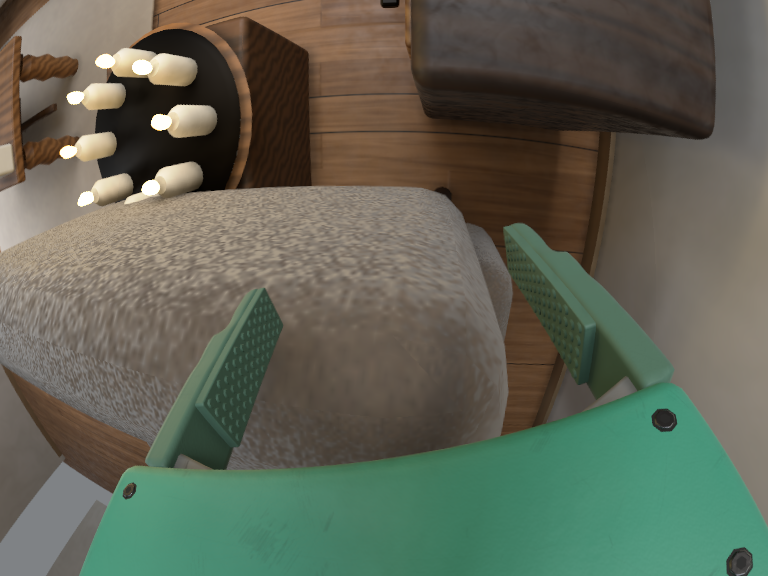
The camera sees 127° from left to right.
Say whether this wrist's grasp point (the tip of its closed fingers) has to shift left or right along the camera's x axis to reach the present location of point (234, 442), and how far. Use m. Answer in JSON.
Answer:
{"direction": "left", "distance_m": 0.049}

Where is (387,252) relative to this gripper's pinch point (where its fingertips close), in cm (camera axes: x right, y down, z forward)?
(0.2, -2.5, 13.5)

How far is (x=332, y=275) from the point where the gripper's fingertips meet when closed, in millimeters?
98

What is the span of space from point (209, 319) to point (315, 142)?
107.4 centimetres

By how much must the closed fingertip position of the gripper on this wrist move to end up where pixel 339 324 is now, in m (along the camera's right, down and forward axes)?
(-0.026, 0.025, 0.052)

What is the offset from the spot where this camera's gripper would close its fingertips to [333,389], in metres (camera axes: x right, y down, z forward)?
(-0.028, 0.059, 0.037)

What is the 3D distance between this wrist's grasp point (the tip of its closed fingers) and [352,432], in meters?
0.092

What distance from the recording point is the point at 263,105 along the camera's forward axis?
2.472 feet

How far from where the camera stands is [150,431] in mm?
212

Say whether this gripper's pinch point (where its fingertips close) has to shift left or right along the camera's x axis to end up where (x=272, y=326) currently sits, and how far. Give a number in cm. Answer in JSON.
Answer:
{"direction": "left", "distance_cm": 5.0}

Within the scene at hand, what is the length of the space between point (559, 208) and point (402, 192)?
825 millimetres

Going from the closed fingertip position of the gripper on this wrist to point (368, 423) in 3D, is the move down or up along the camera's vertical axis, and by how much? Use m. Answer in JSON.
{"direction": "down", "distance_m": 0.077}

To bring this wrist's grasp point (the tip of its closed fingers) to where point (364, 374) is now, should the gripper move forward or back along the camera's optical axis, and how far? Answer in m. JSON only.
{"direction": "forward", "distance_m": 0.039}

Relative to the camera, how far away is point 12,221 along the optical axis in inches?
58.70

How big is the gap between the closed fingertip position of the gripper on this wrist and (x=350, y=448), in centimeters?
10.3

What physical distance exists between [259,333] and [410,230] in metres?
0.234

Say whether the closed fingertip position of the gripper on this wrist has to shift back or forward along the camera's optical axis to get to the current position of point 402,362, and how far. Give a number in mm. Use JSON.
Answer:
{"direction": "forward", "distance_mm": 40}

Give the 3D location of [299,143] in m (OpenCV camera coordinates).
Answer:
(-0.271, -0.464, 1.023)

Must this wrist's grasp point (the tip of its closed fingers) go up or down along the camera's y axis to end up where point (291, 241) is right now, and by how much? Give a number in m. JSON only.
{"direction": "up", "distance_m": 0.039}

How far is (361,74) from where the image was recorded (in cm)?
100.9
